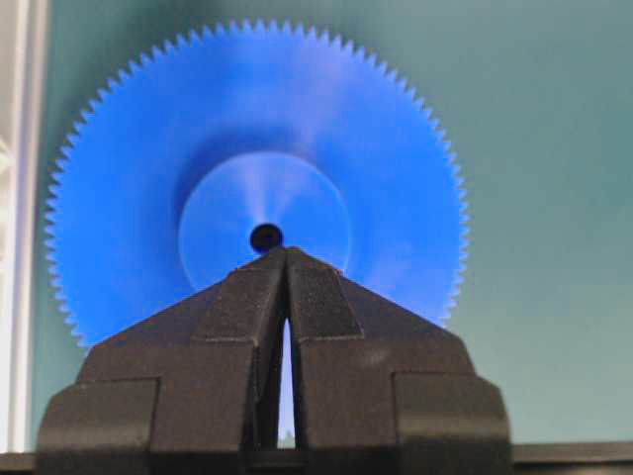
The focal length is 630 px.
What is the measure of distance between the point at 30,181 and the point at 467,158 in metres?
0.167

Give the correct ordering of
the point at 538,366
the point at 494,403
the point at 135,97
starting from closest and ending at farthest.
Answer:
1. the point at 494,403
2. the point at 135,97
3. the point at 538,366

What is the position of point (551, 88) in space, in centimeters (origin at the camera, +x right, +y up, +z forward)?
(10.2, 6.0, 25.9)

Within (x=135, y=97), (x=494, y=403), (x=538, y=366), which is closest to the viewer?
(x=494, y=403)

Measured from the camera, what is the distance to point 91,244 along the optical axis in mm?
232

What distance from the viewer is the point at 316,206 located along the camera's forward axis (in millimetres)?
231

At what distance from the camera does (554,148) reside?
261 mm

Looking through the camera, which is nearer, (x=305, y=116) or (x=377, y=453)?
(x=377, y=453)

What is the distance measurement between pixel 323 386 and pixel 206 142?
160 mm

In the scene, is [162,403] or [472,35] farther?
[472,35]

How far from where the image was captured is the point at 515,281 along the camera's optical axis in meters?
0.263

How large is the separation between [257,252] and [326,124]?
0.182ft

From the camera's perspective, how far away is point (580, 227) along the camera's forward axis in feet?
0.870

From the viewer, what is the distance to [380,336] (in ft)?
0.323

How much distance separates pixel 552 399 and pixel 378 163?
129 mm

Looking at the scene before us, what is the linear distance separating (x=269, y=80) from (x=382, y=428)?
17.2 cm

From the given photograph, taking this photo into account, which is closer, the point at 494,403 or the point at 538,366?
the point at 494,403

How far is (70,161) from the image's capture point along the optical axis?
0.229 m

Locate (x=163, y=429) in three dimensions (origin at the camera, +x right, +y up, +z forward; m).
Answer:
(-0.020, -0.027, 0.087)

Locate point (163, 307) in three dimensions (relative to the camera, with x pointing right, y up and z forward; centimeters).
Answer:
(-5.3, -2.8, 23.5)

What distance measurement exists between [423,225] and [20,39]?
15.9 centimetres

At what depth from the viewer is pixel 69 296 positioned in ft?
0.764

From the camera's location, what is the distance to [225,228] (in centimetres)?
22.7
